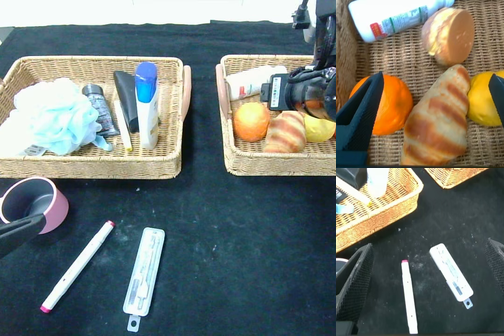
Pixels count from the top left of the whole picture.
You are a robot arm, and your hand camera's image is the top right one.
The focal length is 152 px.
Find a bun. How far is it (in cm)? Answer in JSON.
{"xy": [449, 35], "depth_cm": 18.6}
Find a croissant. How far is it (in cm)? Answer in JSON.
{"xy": [438, 121], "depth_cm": 15.7}
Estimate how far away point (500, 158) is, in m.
0.22
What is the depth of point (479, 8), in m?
0.27
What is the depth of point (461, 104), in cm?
17.0
